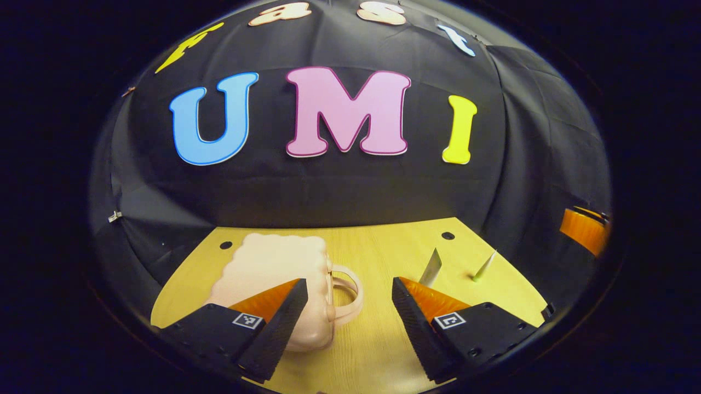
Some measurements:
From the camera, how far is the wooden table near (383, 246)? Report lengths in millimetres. 549
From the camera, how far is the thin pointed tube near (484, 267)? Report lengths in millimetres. 337
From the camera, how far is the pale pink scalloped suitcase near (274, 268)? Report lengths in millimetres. 284
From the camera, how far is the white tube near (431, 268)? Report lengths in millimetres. 329
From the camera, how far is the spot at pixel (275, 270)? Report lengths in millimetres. 279
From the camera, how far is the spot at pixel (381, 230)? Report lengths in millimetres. 639
